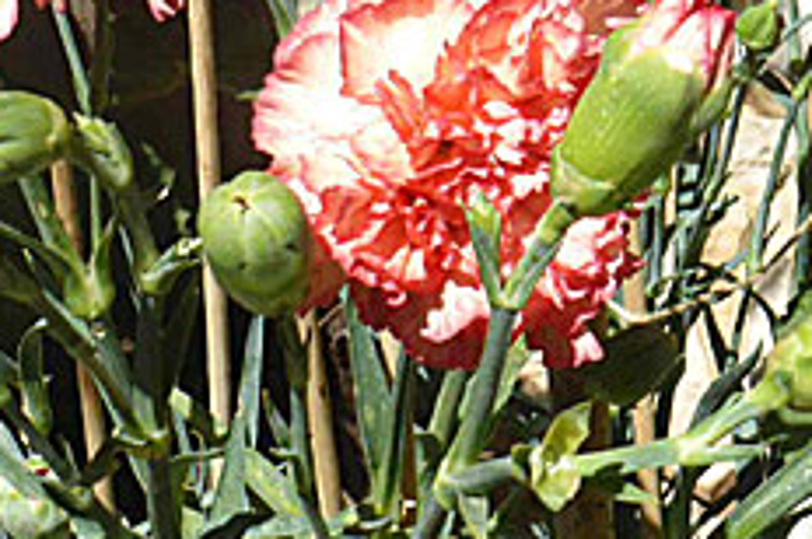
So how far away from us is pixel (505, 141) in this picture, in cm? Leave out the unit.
50.6

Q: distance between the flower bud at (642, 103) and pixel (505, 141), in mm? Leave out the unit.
32

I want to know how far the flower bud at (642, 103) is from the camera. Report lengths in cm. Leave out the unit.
48.2

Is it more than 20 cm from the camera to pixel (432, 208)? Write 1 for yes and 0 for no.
1

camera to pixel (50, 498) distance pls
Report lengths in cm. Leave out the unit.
57.7

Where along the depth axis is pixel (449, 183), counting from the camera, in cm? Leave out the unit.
50.6

